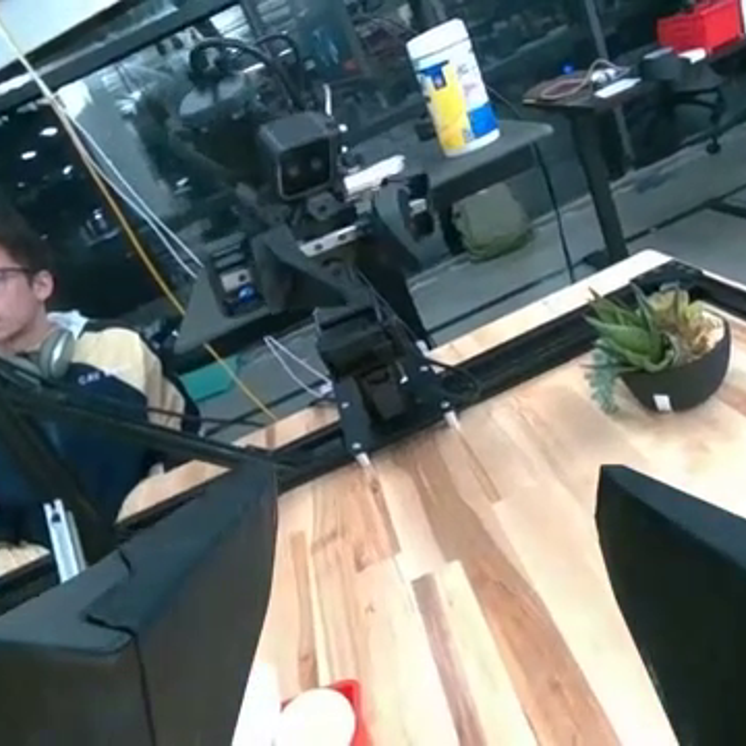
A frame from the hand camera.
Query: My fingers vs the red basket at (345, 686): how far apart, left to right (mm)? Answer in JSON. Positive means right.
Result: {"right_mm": -32}
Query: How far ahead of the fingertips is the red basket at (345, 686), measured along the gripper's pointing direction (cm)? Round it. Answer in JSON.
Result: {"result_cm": 22}
